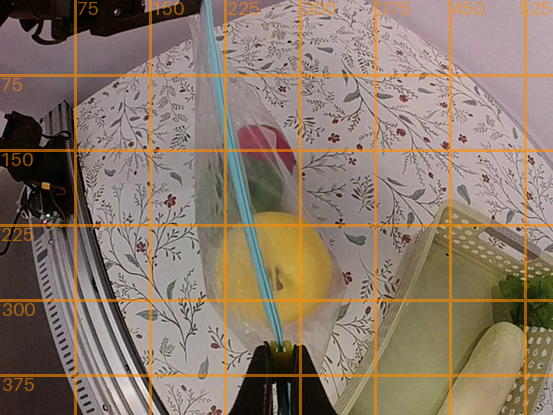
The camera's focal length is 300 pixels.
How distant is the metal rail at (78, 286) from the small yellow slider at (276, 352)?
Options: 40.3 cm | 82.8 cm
40.3 cm
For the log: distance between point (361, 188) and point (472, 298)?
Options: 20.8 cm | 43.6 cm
20.8 cm
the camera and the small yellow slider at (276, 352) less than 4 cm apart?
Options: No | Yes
No
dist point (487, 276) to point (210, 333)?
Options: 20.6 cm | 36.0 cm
36.0 cm
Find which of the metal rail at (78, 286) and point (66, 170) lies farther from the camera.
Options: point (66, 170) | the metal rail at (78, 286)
point (66, 170)
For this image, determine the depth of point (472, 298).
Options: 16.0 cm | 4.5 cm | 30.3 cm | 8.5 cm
30.3 cm
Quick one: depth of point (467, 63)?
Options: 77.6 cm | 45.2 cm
45.2 cm
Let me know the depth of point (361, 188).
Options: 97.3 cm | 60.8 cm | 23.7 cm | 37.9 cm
37.9 cm
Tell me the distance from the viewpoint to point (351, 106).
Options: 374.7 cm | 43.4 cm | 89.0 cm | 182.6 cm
43.4 cm
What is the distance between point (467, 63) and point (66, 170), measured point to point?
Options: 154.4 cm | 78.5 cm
78.5 cm
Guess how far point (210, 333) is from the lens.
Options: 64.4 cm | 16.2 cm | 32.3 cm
32.3 cm
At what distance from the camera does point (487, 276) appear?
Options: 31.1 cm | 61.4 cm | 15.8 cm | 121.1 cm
31.1 cm
